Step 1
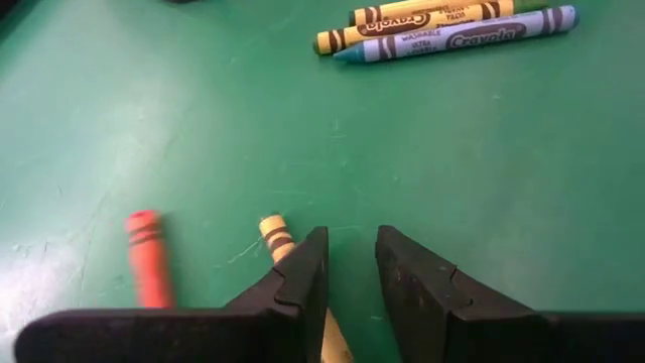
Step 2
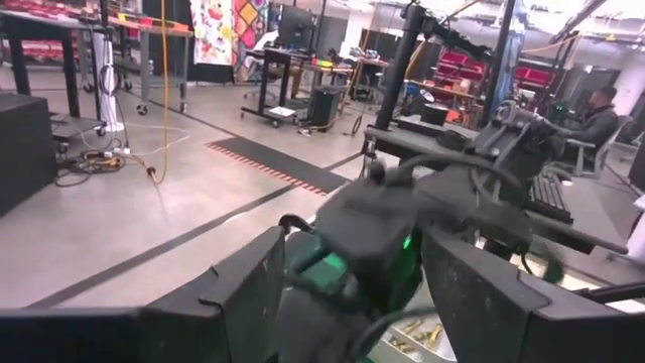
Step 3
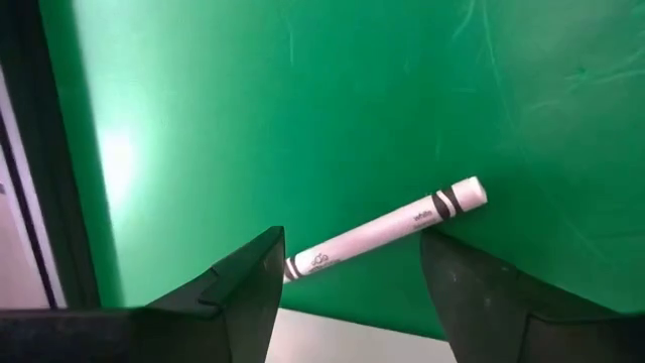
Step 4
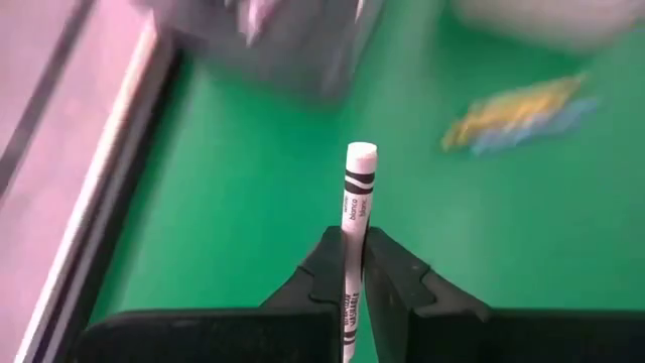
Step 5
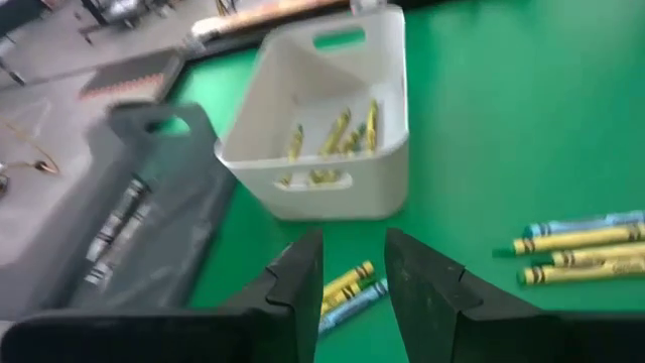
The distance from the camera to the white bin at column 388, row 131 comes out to twelve inches.
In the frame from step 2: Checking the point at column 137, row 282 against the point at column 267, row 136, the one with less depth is the point at column 137, row 282.
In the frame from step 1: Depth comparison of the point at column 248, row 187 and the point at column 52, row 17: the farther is the point at column 52, row 17.
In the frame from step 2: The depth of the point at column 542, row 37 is one hundred seventy inches.
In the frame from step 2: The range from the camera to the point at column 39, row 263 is sixty-one inches.
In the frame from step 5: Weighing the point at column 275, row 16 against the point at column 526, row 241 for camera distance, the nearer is the point at column 526, row 241.
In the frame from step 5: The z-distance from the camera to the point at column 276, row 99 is thirteen inches.
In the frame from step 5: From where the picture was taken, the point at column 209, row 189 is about twelve inches away.
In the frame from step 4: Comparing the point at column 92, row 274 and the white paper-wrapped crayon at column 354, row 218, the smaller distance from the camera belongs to the white paper-wrapped crayon at column 354, row 218.
